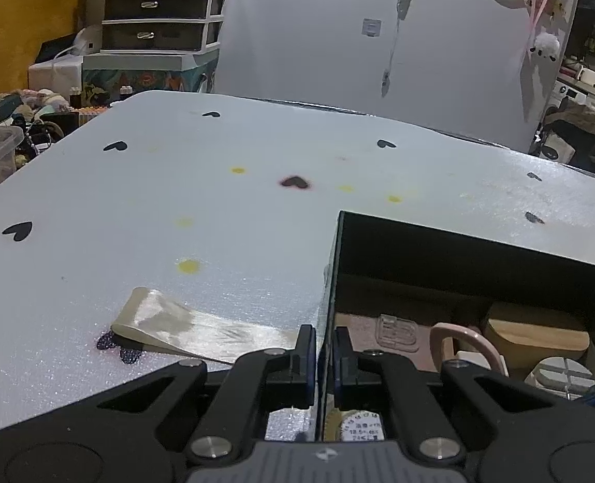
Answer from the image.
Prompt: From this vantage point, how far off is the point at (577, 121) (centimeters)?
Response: approx. 100.3 cm

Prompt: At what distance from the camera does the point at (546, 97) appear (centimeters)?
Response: approx. 106.0 cm

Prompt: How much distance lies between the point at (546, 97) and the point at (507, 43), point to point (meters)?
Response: approx. 0.242 m

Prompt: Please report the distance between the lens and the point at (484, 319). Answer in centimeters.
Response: approx. 22.0 cm

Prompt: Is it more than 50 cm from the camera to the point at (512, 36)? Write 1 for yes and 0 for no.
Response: 1

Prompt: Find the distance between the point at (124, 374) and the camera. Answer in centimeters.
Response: approx. 18.0 cm

